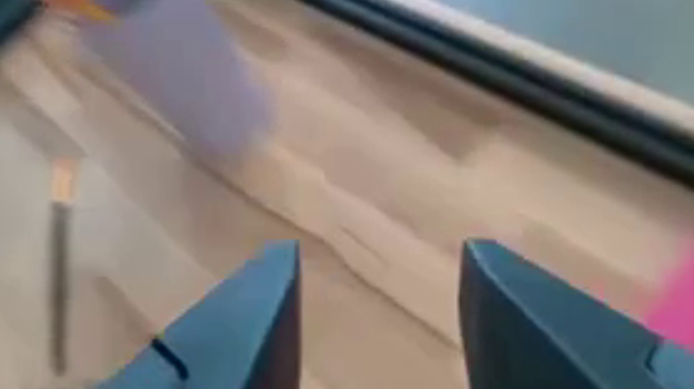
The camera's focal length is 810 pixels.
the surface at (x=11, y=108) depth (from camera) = 653 millimeters
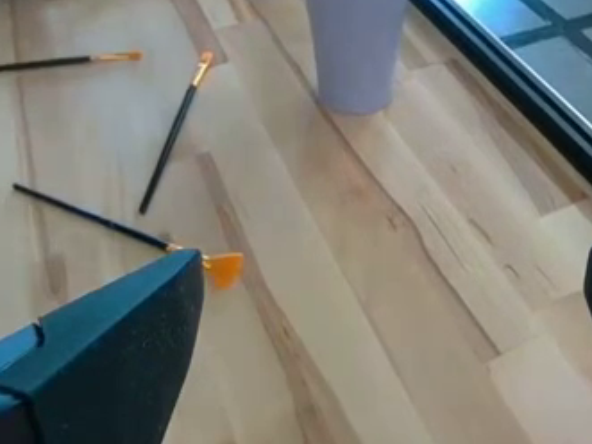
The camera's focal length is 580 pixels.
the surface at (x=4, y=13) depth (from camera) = 562 millimeters
